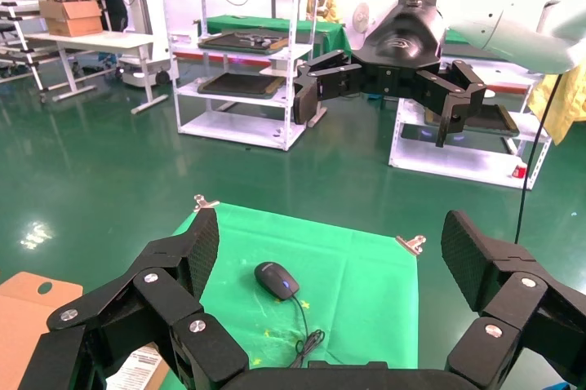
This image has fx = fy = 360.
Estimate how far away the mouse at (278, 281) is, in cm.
70.4
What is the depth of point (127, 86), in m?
3.70
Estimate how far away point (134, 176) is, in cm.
231.5
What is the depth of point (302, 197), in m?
2.21
